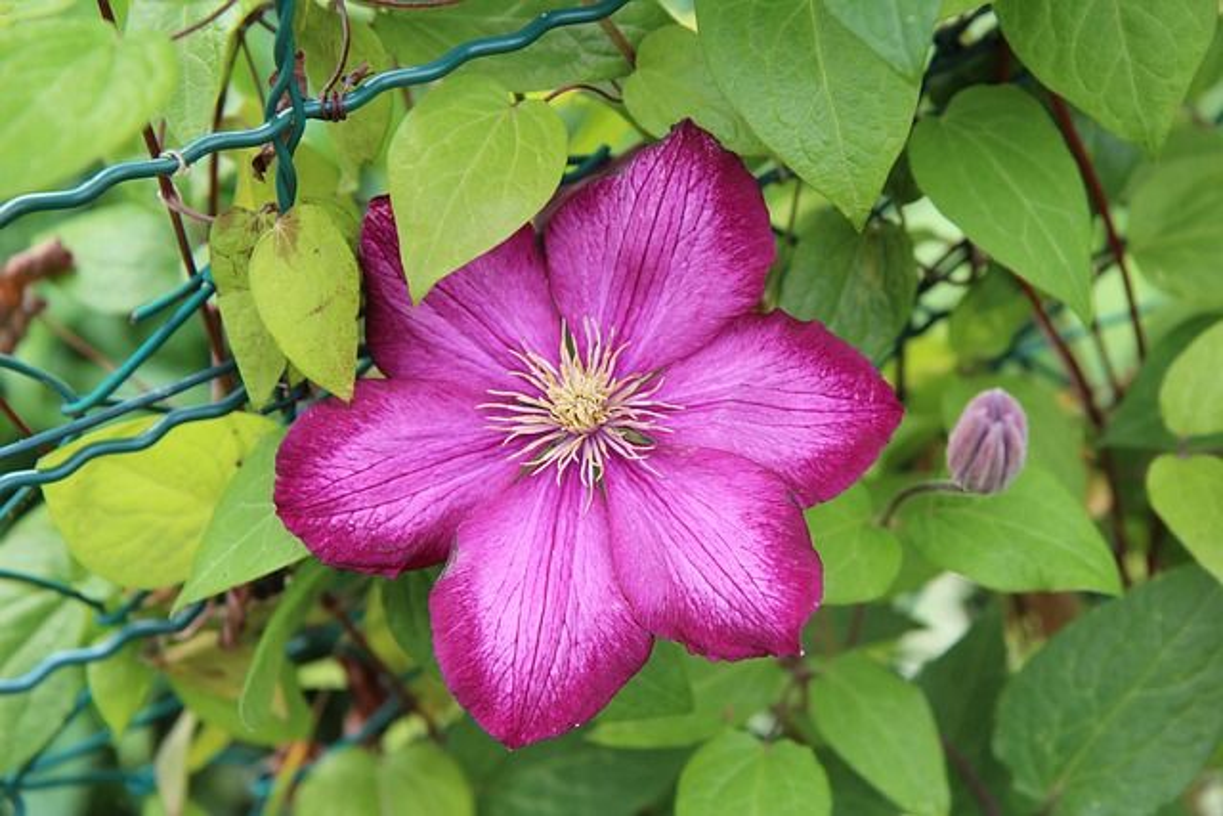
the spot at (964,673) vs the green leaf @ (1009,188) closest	The green leaf @ (1009,188)
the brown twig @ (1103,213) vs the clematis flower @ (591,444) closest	The clematis flower
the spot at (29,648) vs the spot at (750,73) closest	The spot at (750,73)
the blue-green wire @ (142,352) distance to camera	441 mm
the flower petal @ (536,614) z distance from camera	426 mm
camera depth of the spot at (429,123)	417 mm
